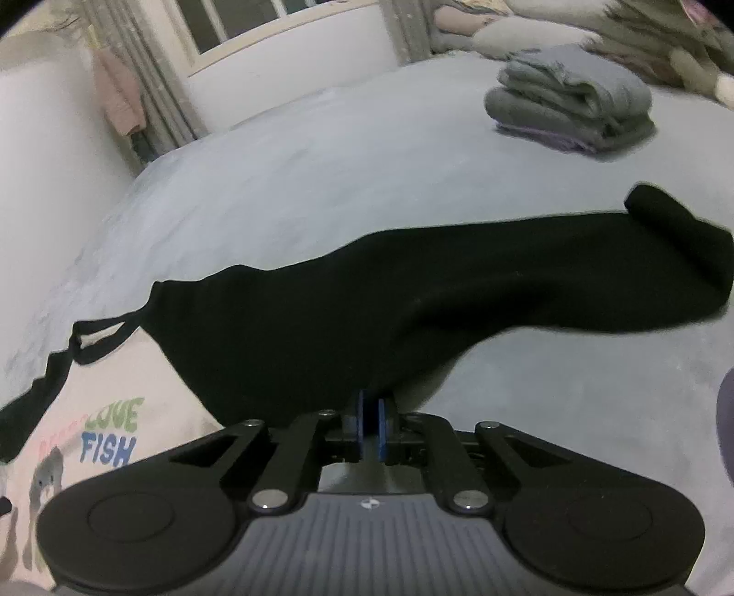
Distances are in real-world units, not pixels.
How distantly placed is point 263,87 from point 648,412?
8.327ft

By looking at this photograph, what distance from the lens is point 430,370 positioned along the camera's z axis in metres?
0.16

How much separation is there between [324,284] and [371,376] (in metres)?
0.09

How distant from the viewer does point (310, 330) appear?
8.10 inches

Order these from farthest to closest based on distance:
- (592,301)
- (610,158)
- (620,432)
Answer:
1. (610,158)
2. (592,301)
3. (620,432)

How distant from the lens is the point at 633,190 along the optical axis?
187 millimetres

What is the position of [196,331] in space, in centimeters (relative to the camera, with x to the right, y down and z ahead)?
(-13.3, 1.0, 23.9)

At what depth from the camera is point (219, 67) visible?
5.569 feet

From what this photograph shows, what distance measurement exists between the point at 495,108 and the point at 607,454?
1.311 ft

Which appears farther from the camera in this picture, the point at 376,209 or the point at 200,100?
the point at 200,100

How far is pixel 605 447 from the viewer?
11.7 centimetres

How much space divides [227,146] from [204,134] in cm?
155.9

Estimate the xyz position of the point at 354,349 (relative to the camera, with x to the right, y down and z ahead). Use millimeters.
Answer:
(-7, 15, 169)

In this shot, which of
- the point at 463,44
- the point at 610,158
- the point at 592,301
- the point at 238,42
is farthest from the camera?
the point at 238,42

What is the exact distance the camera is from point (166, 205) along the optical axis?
60.5 cm

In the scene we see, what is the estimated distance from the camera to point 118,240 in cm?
59.5

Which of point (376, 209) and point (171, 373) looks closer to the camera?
point (171, 373)

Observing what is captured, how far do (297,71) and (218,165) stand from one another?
1.78m

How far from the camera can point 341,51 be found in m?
1.80

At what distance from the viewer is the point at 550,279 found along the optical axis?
6.70 inches

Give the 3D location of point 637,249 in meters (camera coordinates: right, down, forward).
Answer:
(0.178, -0.045, 0.172)

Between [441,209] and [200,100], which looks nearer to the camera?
[441,209]

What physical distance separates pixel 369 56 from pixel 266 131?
1733 millimetres
